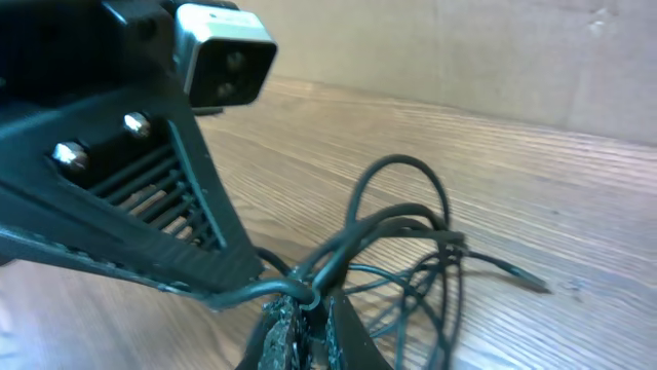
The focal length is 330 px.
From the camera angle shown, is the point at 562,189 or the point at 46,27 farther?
the point at 562,189

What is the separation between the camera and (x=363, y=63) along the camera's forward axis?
494 millimetres

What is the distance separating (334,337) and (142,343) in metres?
0.350

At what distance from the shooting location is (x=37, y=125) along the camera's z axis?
8.6 cm

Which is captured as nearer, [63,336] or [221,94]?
[221,94]

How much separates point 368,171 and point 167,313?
10.40 inches

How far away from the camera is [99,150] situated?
96mm

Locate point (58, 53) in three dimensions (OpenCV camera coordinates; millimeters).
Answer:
(-76, -37, 93)

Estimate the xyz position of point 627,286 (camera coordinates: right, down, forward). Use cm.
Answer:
(22.3, 7.6, 24.5)

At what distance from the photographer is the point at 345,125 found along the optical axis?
0.481m

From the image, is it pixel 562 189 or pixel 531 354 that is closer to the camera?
pixel 531 354

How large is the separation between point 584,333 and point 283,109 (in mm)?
476

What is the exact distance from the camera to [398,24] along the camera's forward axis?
412 mm

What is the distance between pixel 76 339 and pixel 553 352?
454 mm

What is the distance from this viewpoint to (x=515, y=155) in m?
0.355

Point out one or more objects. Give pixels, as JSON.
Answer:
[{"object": "cables", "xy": [404, 222]}]

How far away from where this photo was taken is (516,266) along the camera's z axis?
27.6 cm

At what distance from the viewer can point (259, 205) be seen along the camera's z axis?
420 millimetres
